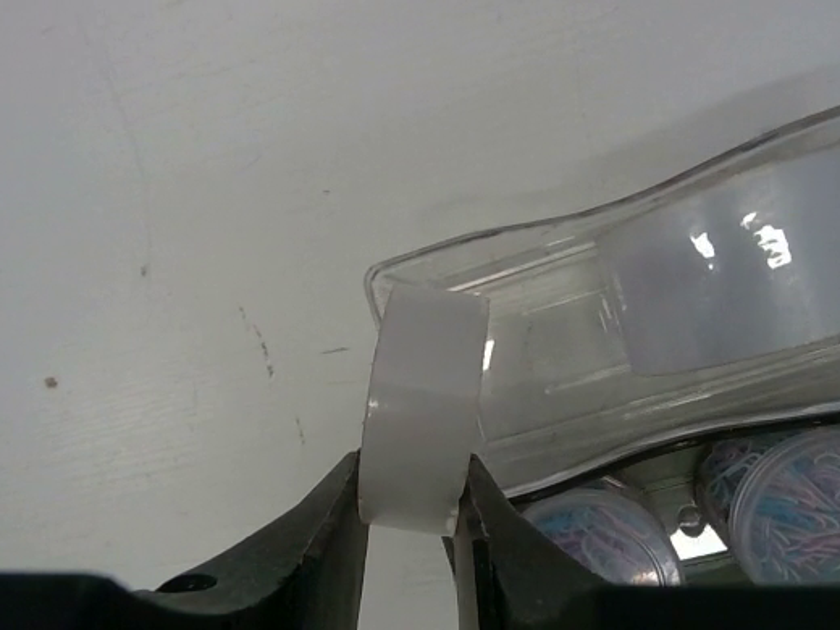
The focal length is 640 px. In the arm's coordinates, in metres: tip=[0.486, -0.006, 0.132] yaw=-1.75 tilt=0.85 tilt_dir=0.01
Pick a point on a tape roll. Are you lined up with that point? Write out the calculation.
Tape roll: pixel (419, 440)
Spot straight below the gripper: (413, 467)
Error right in the picture ≈ 0.006 m
Error up in the picture ≈ 0.009 m
Picture right, in the arm's axes = (cos(yaw), sin(yaw)) = (cos(-1.75), sin(-1.75)) = (-0.178, -0.984)
Picture up, in the arm's axes = (-sin(yaw), cos(yaw)) = (0.984, -0.178)
Move = error right × picture right + error up × picture up = 0.006 × (-0.178, -0.984) + 0.009 × (0.984, -0.178) = (0.008, -0.008) m
Target = tip + move = (0.486, -0.006) + (0.008, -0.008) = (0.494, -0.014) m
Distance to move = √(0.008² + (-0.008)²) = 0.011 m
Lined up (within 0.02 m)? 0.011 < 0.02, so yes
